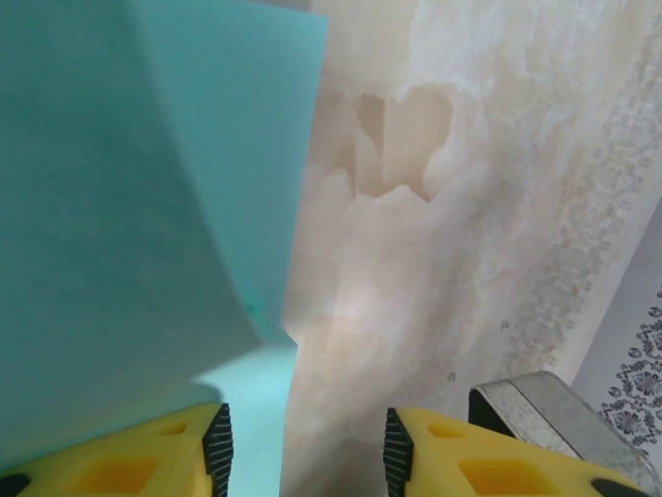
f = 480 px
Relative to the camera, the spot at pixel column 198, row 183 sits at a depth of 6.8 centimetres.
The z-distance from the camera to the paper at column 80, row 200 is 5.7 centimetres.
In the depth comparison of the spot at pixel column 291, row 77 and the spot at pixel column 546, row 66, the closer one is the spot at pixel column 291, row 77.
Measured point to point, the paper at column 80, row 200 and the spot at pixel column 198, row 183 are 1.7 centimetres apart.
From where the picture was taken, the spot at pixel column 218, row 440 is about 8.5 centimetres away.
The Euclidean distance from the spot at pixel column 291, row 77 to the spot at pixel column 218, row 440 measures 6.3 centimetres.
